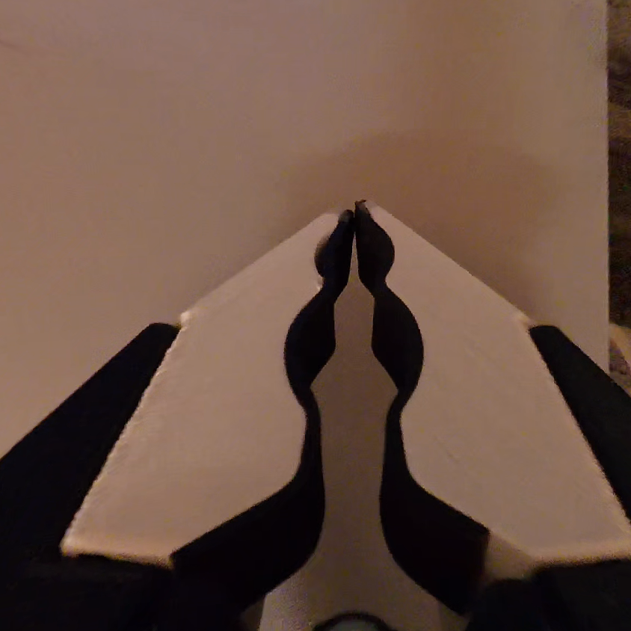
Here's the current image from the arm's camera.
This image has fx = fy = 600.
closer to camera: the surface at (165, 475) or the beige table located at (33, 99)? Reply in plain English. Of the two, the surface at (165, 475) and the beige table located at (33, 99), the one nearest the camera is the surface at (165, 475).
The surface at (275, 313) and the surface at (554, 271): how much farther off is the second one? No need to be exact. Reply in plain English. Depth-wise, the surface at (554, 271) exceeds the surface at (275, 313) by 12 centimeters.
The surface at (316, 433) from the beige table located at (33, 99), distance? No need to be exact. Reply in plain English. The Euclidean distance from the surface at (316, 433) to the beige table located at (33, 99) measures 18 centimeters.
